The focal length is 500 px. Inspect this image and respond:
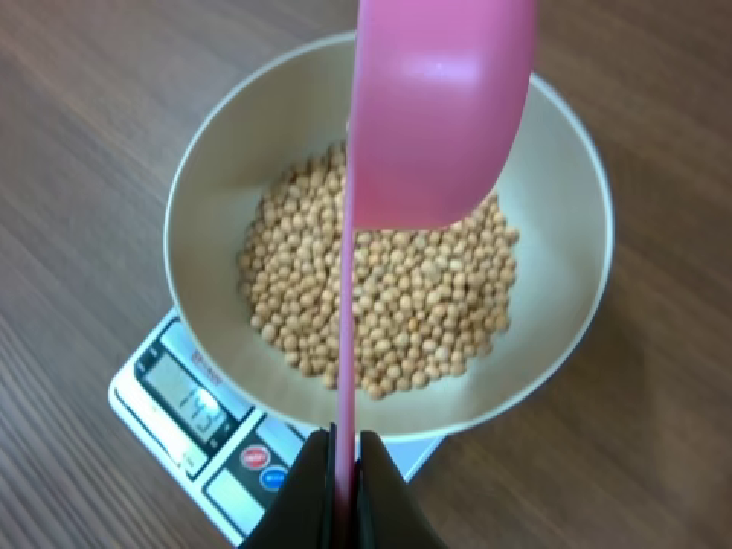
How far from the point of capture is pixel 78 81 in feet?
1.150

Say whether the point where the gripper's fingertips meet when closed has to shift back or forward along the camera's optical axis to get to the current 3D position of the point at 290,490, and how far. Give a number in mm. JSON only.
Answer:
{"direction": "back", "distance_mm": 26}

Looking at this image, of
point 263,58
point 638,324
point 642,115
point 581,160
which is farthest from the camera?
point 263,58

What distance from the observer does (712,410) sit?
0.251 meters

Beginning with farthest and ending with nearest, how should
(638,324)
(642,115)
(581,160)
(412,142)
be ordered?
(642,115) > (638,324) > (581,160) > (412,142)

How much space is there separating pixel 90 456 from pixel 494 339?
0.742ft

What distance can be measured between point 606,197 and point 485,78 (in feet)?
0.312

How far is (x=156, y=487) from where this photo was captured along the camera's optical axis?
25.9 cm

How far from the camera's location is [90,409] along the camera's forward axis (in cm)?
27.5

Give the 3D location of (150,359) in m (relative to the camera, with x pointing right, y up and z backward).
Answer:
(-0.116, -0.046, -0.262)

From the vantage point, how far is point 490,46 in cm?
10.4

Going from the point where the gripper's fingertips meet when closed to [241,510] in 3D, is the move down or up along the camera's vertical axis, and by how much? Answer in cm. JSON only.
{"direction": "down", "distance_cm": 8.0}

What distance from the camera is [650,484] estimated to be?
0.797ft

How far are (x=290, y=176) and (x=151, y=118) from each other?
0.153 m

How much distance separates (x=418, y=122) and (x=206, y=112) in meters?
0.265

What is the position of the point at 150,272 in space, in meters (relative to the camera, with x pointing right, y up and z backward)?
(-0.133, 0.001, -0.298)

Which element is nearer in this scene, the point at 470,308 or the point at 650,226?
the point at 470,308

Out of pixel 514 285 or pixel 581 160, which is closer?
pixel 581 160

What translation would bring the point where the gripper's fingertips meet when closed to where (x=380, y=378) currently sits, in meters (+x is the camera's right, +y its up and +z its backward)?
(0.010, -0.012, -0.126)

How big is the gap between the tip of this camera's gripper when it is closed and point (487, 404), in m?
0.088

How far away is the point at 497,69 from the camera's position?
106mm

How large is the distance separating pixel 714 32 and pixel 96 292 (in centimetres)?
42.2

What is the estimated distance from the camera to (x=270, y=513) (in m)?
0.063

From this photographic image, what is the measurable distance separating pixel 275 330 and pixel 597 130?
22.9 centimetres

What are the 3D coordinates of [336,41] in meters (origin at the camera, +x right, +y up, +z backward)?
(-0.013, 0.101, -0.212)

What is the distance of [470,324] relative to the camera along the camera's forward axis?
0.227 m

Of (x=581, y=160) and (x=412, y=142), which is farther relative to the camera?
(x=581, y=160)
